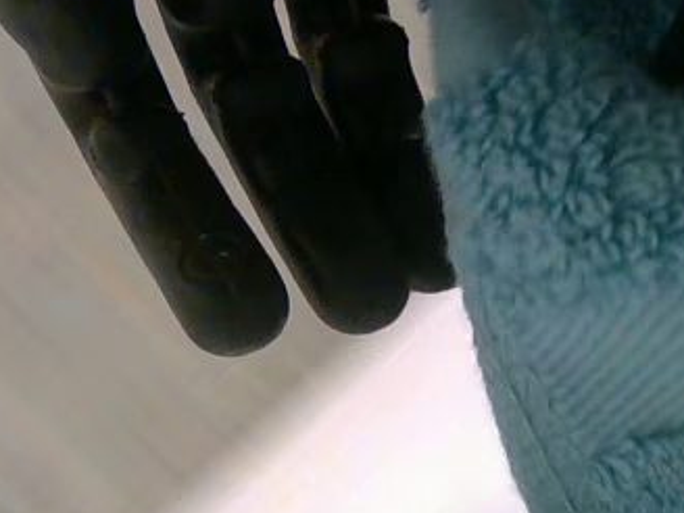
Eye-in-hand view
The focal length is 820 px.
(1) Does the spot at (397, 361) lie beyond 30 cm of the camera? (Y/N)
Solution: Y
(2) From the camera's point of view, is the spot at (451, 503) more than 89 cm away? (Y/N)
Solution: N
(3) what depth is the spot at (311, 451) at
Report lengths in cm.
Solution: approx. 57.4 cm
